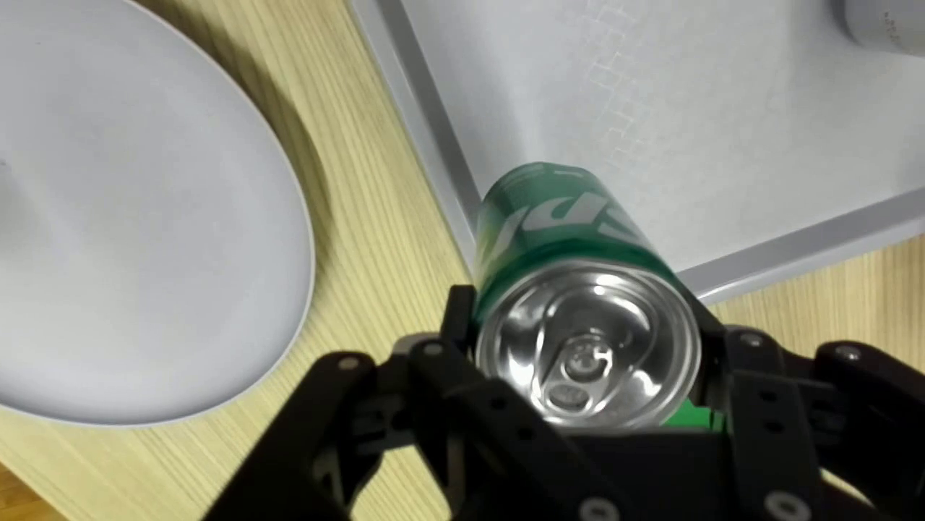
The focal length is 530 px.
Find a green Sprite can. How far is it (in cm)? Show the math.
Location: (589, 337)
Opposite edges: (479, 295), (685, 301)
Size in the image = sqrt((685 - 479)^2 + (301 - 295)^2) = 206 px
Real size ≈ 5.3 cm
Distance from the camera = focal length * real size / size in the image = 530 * 5.3 / 206 = 13.6 cm
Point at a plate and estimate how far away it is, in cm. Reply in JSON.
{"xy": [159, 243], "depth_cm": 29.4}
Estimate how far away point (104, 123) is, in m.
0.263
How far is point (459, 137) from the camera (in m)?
0.275
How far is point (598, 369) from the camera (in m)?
0.142
